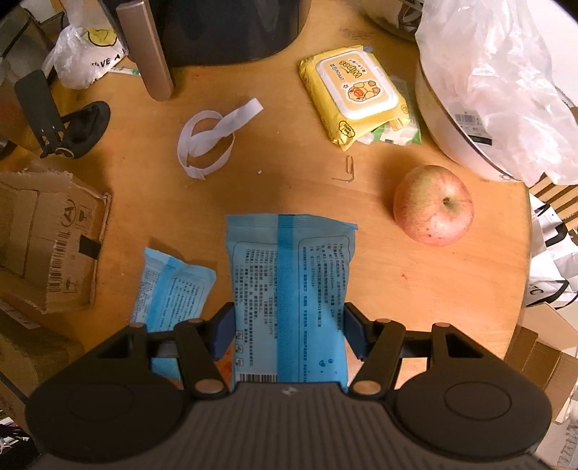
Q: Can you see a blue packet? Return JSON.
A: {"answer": true}
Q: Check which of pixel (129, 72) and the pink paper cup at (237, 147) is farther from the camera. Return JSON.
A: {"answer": null}
